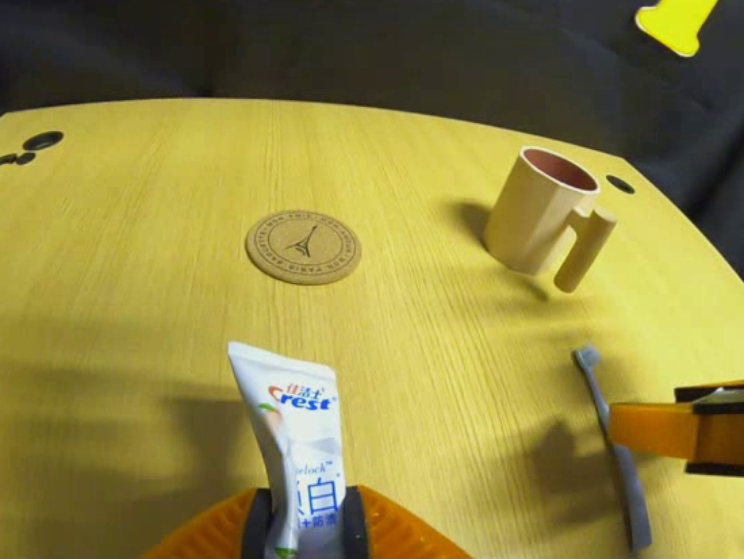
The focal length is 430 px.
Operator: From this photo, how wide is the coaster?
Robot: I'd say 8.6 centimeters.
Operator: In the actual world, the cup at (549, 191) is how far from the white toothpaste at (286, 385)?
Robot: approx 26.2 centimeters
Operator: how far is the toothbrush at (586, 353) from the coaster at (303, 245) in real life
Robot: That's roughly 23.8 centimeters.
